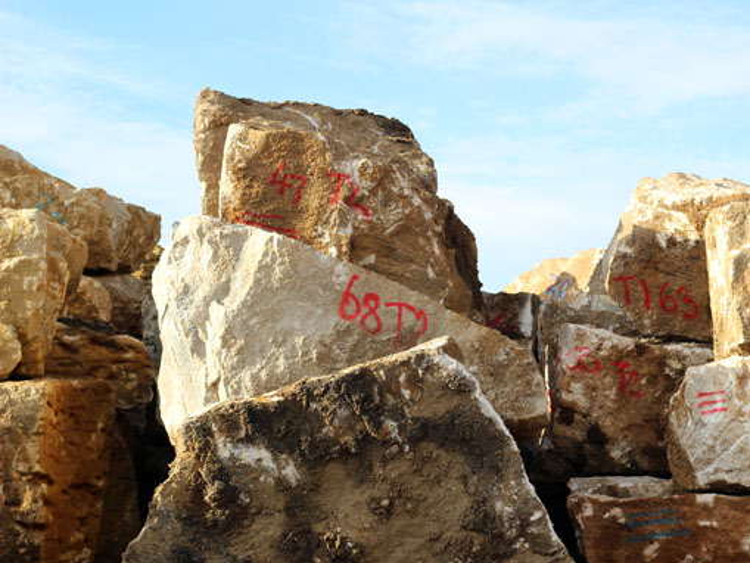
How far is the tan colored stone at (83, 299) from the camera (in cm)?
501.6
